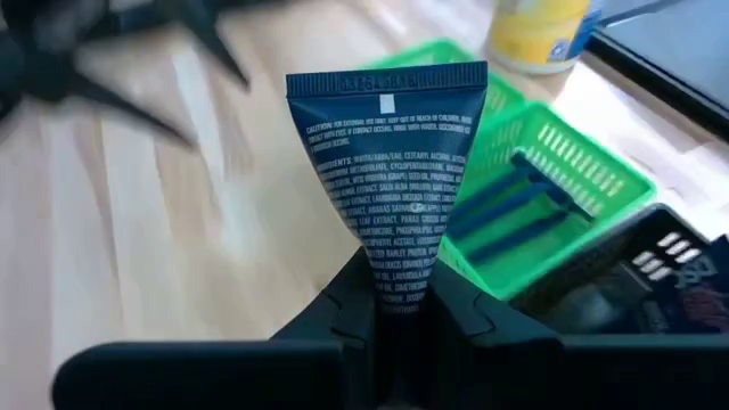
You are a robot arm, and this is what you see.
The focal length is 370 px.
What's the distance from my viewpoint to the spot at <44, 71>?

approx. 16 cm

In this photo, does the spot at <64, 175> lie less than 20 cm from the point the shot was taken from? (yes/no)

no

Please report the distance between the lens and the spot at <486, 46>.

approx. 45 cm

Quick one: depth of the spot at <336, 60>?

approx. 44 cm

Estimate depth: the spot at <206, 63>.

approx. 44 cm

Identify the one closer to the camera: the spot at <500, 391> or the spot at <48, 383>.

the spot at <500, 391>

